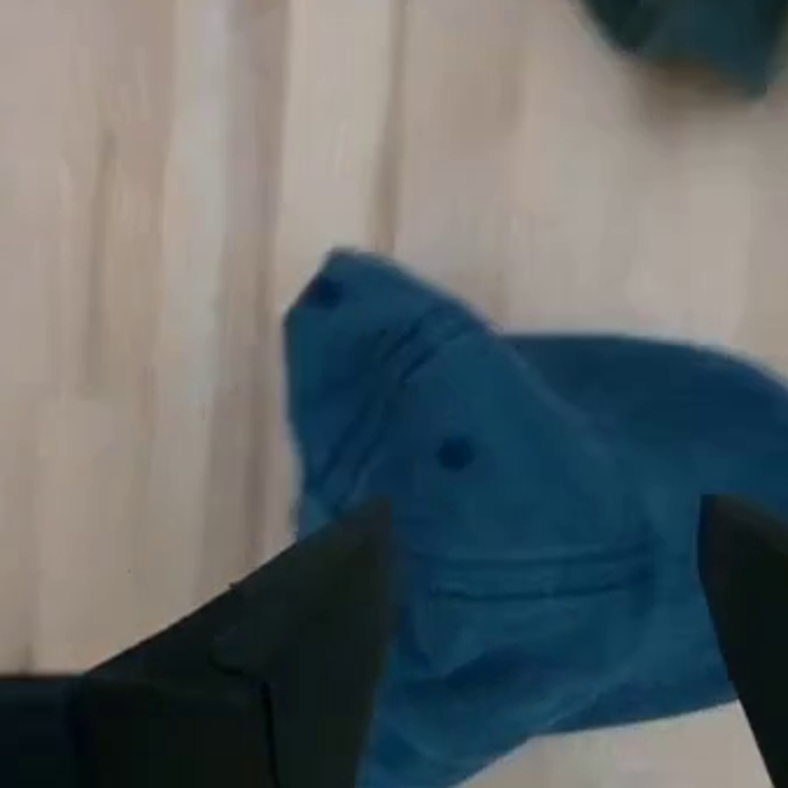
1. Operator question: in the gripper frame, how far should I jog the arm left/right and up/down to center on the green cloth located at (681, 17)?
right by 6.2 cm / up by 8.7 cm
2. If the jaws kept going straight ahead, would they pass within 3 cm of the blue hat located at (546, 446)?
no
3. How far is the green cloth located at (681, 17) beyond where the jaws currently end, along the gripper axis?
roughly 19.3 cm
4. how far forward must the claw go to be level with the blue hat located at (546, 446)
roughly 11.7 cm
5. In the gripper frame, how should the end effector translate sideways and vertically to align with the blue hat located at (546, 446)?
right by 1.2 cm / down by 4.1 cm
